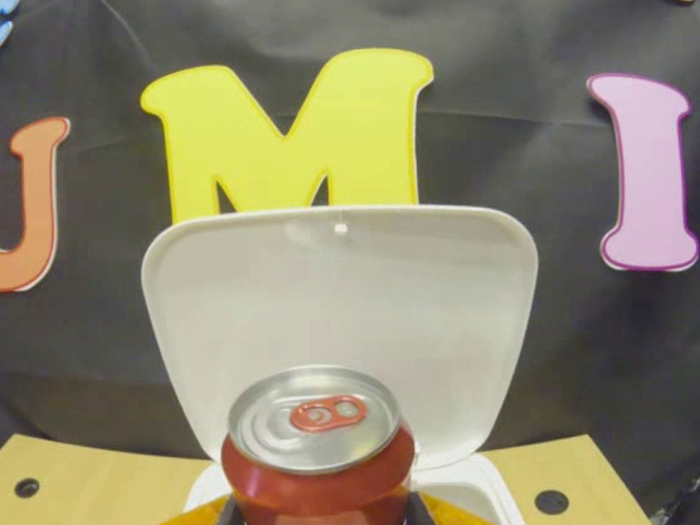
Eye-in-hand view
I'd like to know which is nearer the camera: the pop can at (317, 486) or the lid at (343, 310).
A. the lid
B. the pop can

B

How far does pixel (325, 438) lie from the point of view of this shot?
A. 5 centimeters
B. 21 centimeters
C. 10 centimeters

C

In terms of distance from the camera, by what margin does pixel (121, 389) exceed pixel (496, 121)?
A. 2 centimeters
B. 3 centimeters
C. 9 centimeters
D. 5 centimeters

C

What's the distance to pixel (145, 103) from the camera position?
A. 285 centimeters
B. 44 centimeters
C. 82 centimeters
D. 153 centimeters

B

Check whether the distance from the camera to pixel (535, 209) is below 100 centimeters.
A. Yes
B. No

A

